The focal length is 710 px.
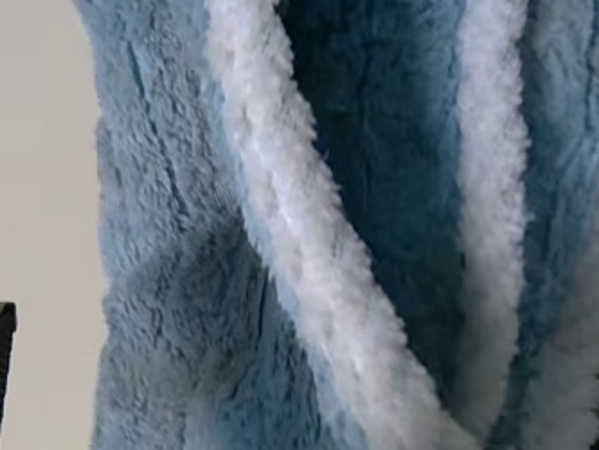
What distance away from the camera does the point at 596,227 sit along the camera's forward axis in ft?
0.327

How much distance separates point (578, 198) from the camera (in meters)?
0.101

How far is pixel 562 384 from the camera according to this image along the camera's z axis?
0.322ft

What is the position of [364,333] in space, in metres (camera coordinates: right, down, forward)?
(0.008, 0.013, 0.088)

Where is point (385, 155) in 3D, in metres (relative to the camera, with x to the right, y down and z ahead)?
(0.013, -0.010, 0.111)

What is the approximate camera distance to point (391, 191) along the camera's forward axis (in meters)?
0.110

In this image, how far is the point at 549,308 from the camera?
0.101 m

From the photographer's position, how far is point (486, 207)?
101mm

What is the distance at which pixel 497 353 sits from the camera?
0.326 feet

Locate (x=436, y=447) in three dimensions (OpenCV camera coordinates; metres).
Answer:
(0.017, 0.027, 0.087)

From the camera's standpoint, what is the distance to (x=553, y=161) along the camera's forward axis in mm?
103

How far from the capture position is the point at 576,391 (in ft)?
0.320
